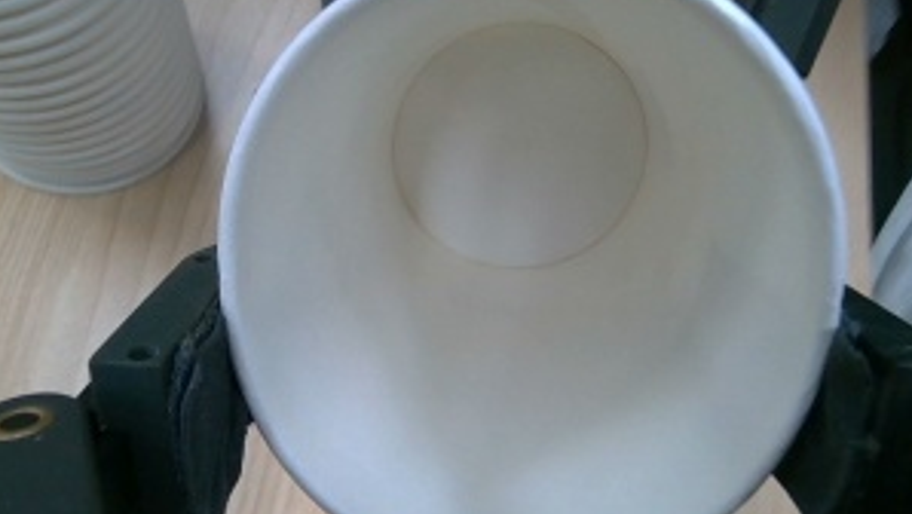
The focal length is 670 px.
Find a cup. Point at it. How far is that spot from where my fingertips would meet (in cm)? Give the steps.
Where the fingertips would meet: at (478, 284), depth ≈ 11.2 cm
Cup: at (521, 286), depth ≈ 12.7 cm
Forward = object depth - fingertip depth = 12.7 - 11.2 = 1.5 cm
Right of the fingertips ≈ 1.0 cm
Down from the fingertips ≈ 0.1 cm
Total distance = sqrt(forward^2 + right^2 + down^2) = sqrt(1.5^2 + 1.0^2 + 0.1^2) = 1.8 cm
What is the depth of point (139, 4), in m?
0.16
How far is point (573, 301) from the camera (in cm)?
11.8
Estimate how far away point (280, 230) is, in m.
0.09
